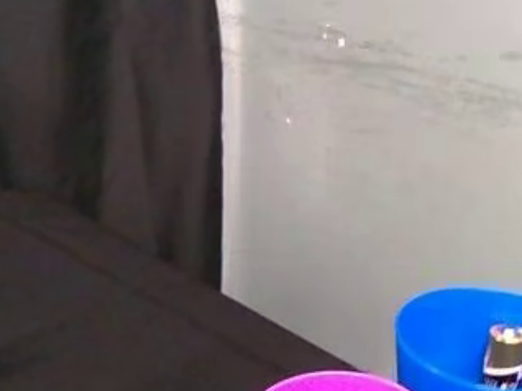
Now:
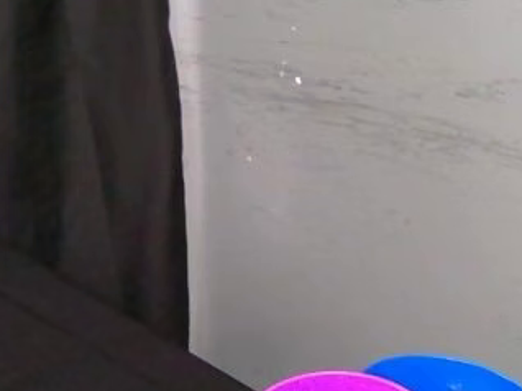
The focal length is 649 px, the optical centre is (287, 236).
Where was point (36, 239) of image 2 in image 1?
[78, 193]
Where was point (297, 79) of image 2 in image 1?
[341, 41]
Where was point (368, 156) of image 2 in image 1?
[409, 119]
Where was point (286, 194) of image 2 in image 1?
[324, 156]
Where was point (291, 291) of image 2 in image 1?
[325, 253]
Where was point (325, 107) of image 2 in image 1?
[368, 69]
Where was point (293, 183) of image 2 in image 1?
[331, 145]
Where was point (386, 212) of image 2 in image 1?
[425, 175]
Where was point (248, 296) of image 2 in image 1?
[282, 258]
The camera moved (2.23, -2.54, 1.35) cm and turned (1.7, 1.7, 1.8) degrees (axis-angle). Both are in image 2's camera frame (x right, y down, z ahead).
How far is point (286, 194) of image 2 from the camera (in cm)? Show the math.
Same point in image 1: (324, 156)
Lens distortion: small
Corrected for the turn = (324, 156) rotated by (-1.7, -1.7, -1.8) degrees = (302, 175)
Parallax in y = 175 - 194 = -19 px
Pixels from centre = 175 - 236 = -61 px
Depth = (focal length · move down - pixels from centre · move ahead) / parallax = (649 · (-2.54) - (-61) · 1.35) / (-19) = (-1648.46 - (-82.35)) / (-19) = -1566.11 / (-19) = 82.4 cm
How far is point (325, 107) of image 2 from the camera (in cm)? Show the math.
Same point in image 1: (368, 69)
Lens distortion: small
Corrected for the turn = (368, 69) rotated by (-1.7, -1.7, -1.8) degrees = (343, 88)
Parallax in y = 88 - 107 = -19 px
Pixels from centre = 88 - 236 = -148 px
Depth = (focal length · move down - pixels from centre · move ahead) / parallax = (649 · (-2.54) - (-148) · 1.35) / (-19) = (-1648.46 - (-199.8)) / (-19) = -1448.66 / (-19) = 76.2 cm
